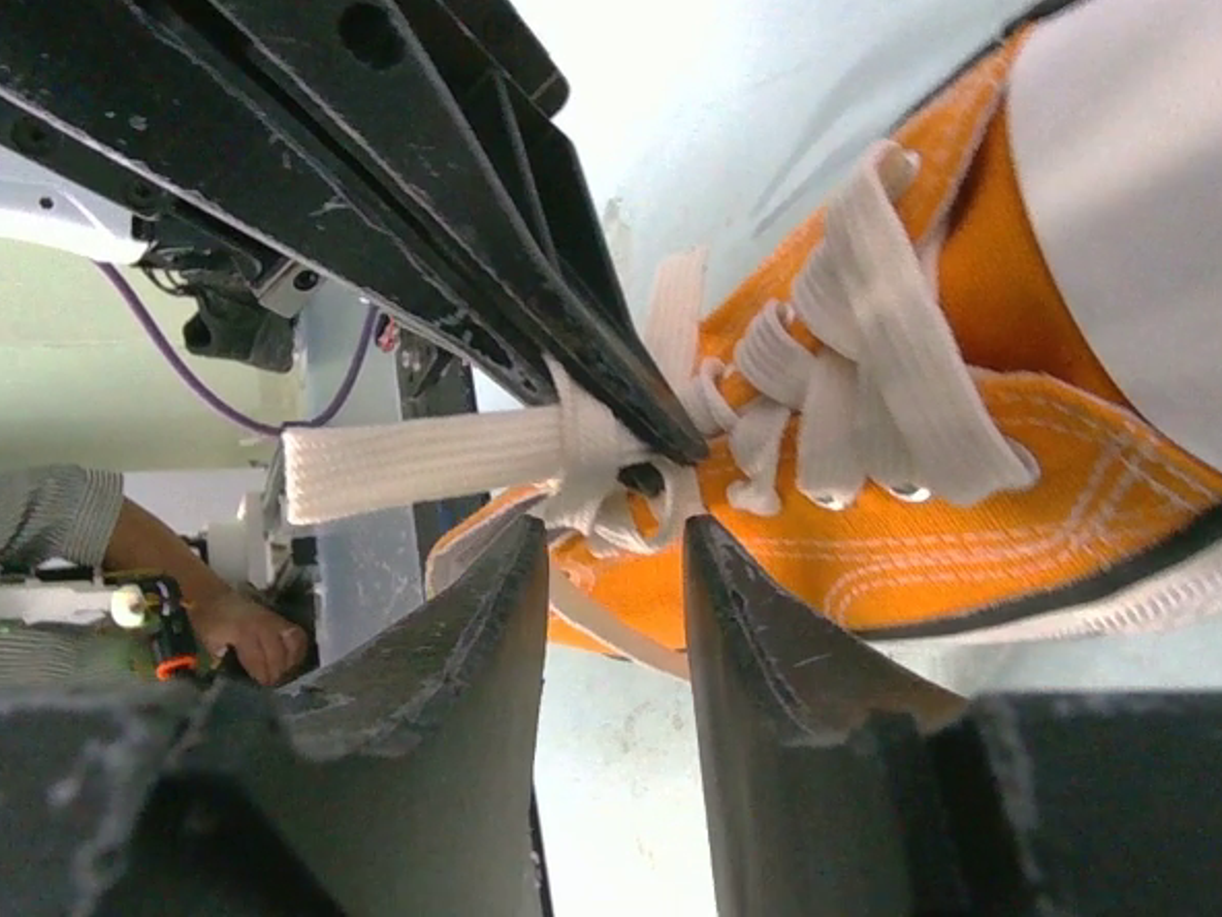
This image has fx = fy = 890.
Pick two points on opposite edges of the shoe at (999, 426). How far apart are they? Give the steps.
Real size: about 7.6 cm
Edges: (855, 175), (1117, 631)
Size in the image = sqrt((1117 - 855)^2 + (631 - 175)^2) = 526 px
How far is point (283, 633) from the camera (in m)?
0.95
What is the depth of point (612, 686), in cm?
32.6
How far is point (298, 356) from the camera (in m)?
0.98
